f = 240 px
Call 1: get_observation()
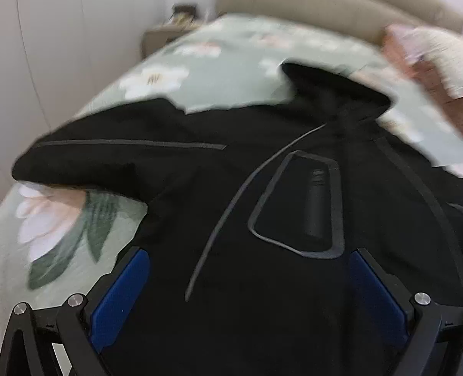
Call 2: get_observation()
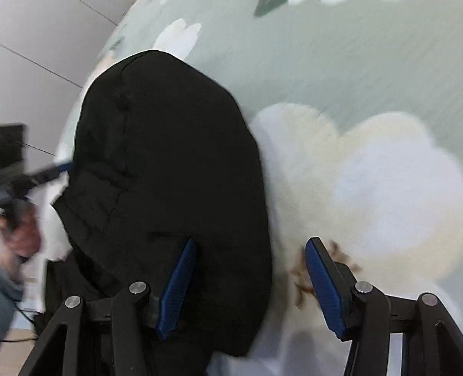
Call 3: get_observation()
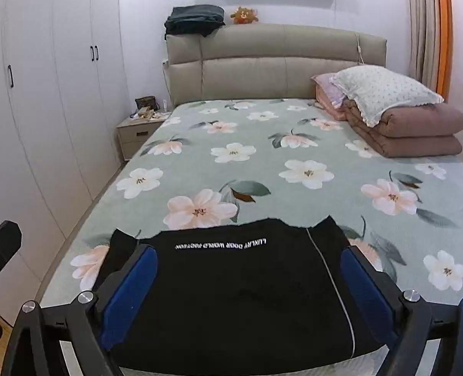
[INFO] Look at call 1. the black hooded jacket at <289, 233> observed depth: 10.1 inches.
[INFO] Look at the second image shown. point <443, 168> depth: 3.1 inches.
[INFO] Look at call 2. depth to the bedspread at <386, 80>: 4.1 inches.
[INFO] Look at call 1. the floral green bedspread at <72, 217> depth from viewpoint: 10.7 inches.
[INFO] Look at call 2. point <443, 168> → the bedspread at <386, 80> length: 2.4 inches.
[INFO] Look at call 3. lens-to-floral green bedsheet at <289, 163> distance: 34.0 inches.
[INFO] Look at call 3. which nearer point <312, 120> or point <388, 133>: Point <388, 133>.
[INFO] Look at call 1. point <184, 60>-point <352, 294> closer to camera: Point <352, 294>.
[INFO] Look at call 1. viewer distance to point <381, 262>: 8.9 inches.
